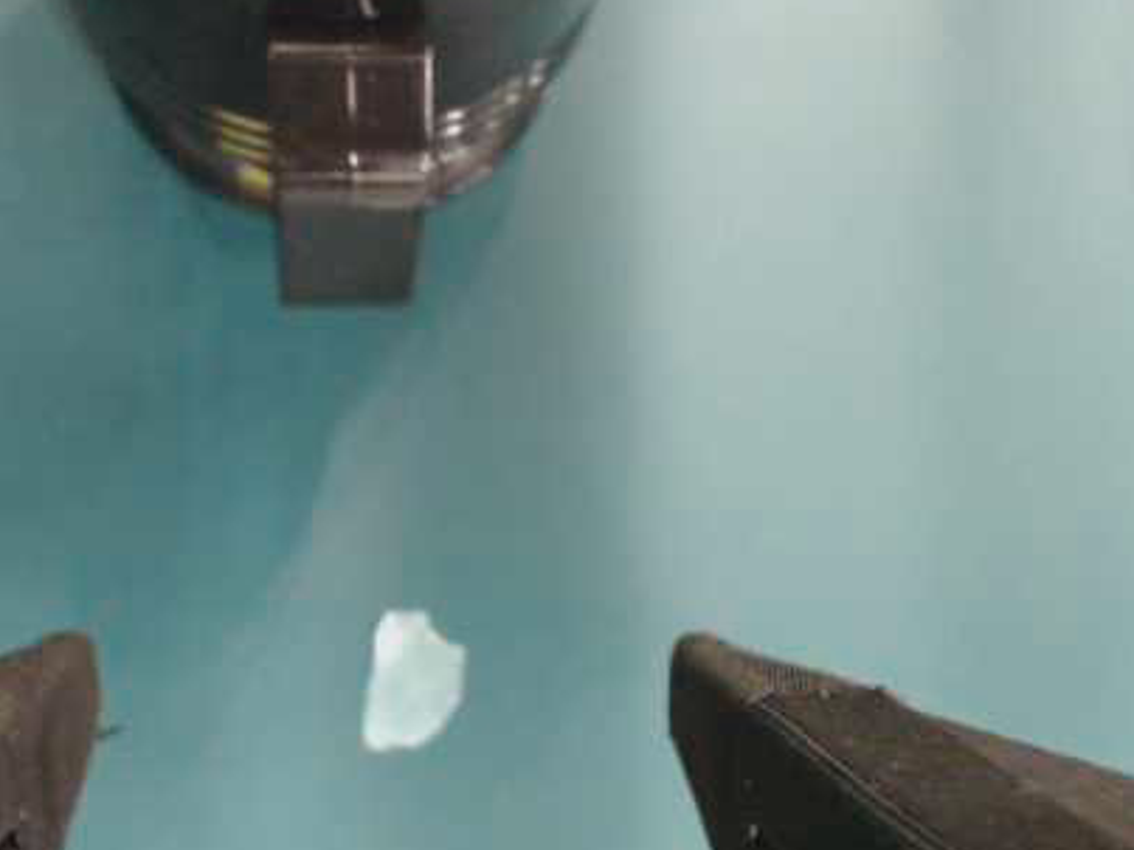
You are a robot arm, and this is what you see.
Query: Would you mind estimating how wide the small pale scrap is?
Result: Somewhere near 1.2 cm.
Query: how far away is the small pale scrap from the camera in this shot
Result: Looks like 23.0 cm.
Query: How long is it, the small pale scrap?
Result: Around 1.8 cm long.
